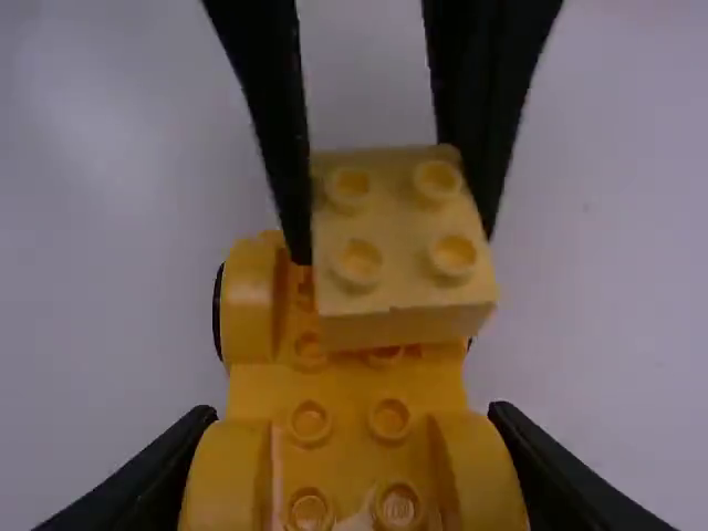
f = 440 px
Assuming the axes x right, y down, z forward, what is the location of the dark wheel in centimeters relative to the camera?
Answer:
(-3.0, 0.7, 9.3)
